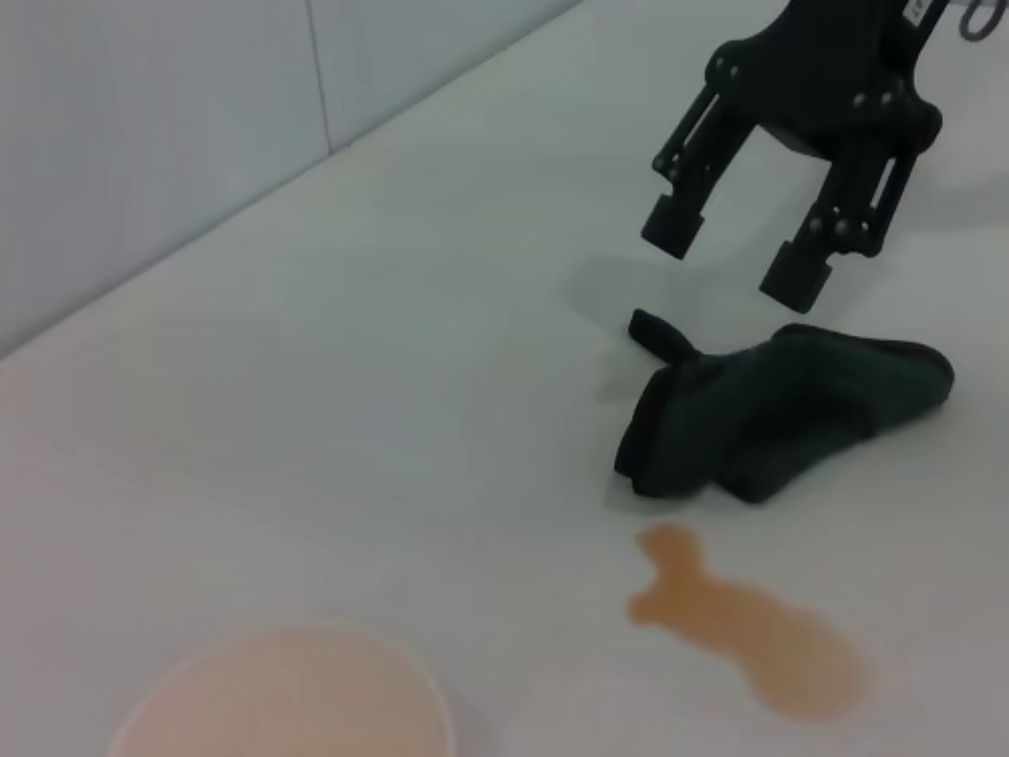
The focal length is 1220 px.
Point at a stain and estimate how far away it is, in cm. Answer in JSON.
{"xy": [750, 641], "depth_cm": 38.4}
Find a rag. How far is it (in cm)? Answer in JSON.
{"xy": [780, 409], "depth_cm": 44.8}
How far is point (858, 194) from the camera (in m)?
0.40
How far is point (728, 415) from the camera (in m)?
0.44
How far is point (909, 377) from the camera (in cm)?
46.3
